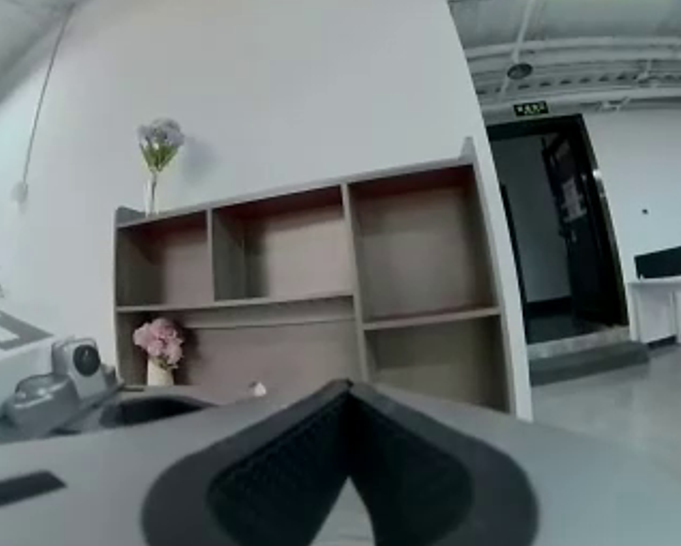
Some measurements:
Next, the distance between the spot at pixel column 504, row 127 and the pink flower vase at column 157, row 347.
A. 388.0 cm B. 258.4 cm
A
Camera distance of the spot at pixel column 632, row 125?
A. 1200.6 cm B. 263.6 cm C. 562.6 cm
B
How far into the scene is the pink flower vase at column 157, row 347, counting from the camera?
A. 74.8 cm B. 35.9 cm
A
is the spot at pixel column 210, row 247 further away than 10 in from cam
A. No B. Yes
B
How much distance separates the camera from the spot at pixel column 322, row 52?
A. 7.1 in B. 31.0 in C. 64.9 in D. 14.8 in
B
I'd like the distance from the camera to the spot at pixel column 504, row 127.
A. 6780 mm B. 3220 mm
B
